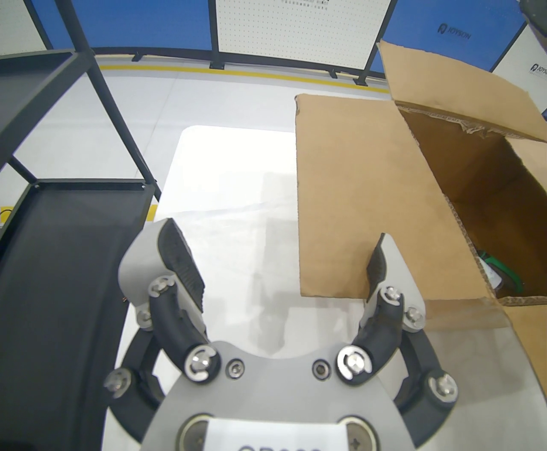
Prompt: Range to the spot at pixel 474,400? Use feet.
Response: 0.7 feet

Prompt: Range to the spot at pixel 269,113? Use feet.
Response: 5.3 feet

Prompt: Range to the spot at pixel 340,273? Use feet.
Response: 0.4 feet

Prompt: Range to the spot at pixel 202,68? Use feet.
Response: 6.0 feet

